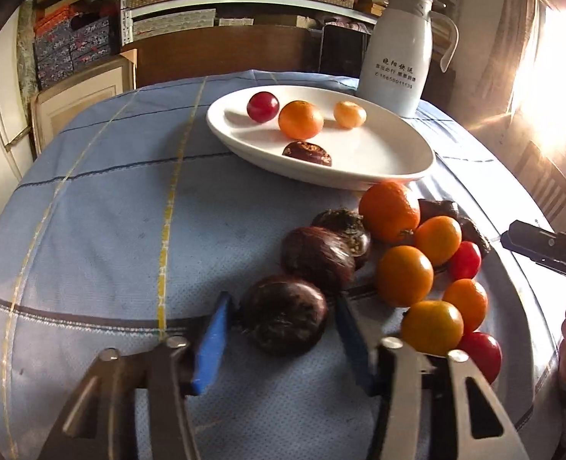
Estimate depth: the spot at (195,173). (in meters) No need to be exact. Leave out the unit. 0.20
Camera distance of the white oval plate @ (382,167) (meters)? No need to be exact. Leave out the unit. 0.23
is the red cherry tomato @ (263,107) more distant from the lens than the tall white thermos jug @ (396,53)
Reply YES or NO. NO
Camera-to-spot at (379,101) range (meters)? No need to be exact. Leave out the unit. 0.39
Distance, the white oval plate @ (382,167) to the red cherry tomato @ (263,107) (meters)? No need to be exact. Leave out the unit. 0.14
